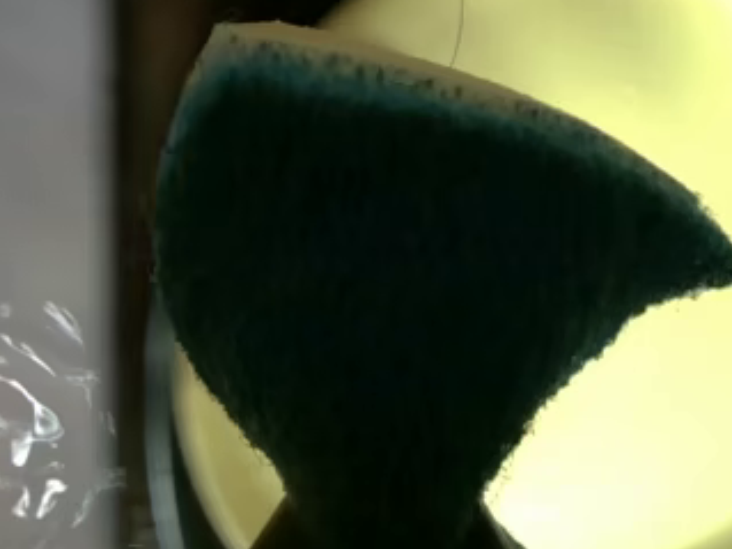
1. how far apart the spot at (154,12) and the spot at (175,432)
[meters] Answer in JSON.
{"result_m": 0.093}
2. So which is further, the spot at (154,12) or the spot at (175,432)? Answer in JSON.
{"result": "spot at (175,432)"}
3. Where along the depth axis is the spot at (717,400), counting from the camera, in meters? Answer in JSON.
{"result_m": 0.192}
